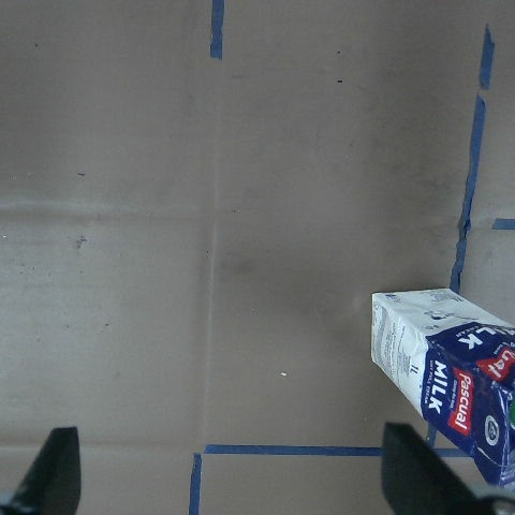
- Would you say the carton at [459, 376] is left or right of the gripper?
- I'm going with right.
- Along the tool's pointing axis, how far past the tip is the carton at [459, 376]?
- About 17.1 cm.
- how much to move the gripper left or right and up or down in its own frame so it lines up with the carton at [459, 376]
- Move the gripper 16.6 cm right and 3.8 cm down.
